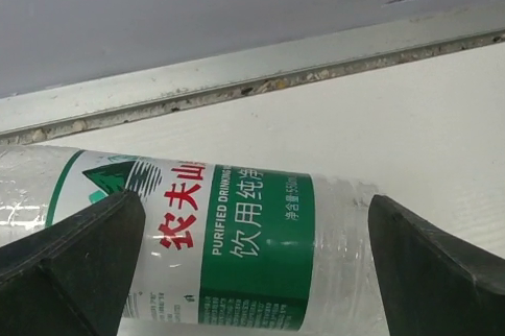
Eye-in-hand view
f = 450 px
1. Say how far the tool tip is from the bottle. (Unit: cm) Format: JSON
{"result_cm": 1.8}
